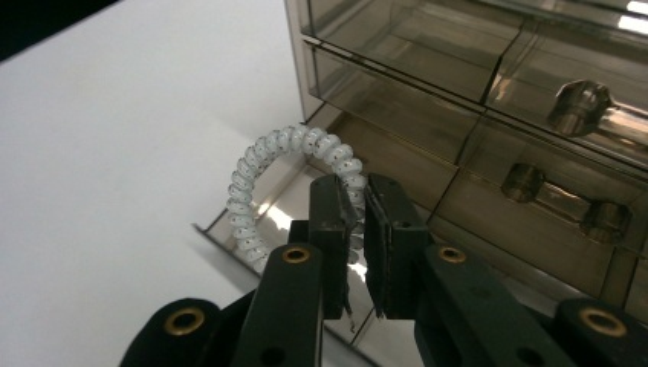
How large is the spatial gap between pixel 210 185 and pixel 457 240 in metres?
0.13

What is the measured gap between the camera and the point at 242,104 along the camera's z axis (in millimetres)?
220

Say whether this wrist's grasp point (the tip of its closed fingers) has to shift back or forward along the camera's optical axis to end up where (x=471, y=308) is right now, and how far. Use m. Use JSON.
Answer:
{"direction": "back", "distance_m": 0.056}

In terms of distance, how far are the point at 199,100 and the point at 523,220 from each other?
0.21 metres

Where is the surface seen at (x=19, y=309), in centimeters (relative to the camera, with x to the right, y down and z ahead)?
(-14.3, 5.9, 15.6)

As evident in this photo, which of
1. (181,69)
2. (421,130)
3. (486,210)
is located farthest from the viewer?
(181,69)

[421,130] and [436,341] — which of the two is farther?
[421,130]

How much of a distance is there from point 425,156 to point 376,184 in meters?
0.09

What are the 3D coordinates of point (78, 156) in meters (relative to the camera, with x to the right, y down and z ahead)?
(-0.151, -0.017, 0.204)

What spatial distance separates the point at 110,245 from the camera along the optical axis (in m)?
0.17

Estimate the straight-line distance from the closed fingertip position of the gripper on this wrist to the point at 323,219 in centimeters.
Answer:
3.1

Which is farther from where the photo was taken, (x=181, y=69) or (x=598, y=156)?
(x=181, y=69)

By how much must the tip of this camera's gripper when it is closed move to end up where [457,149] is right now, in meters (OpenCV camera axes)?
(0.043, -0.022, 0.016)

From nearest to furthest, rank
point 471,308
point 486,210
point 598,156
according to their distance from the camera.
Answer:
point 471,308 → point 598,156 → point 486,210

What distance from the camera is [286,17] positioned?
0.27 metres

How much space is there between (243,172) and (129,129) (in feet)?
0.46

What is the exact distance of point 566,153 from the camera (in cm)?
10.2

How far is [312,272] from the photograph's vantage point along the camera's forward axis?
0.07m

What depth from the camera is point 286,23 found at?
269 millimetres

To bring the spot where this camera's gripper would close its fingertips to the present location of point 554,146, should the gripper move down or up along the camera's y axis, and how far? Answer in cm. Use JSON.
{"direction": "up", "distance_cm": 2.0}

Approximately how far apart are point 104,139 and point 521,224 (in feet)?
0.81

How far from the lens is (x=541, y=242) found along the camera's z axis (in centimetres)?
15.3

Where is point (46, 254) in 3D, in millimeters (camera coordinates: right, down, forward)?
(-143, 36, 170)

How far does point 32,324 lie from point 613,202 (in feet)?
0.77

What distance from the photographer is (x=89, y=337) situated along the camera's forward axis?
0.15 meters

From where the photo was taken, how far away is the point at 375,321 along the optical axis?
14.1 centimetres

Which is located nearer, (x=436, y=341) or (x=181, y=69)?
(x=436, y=341)
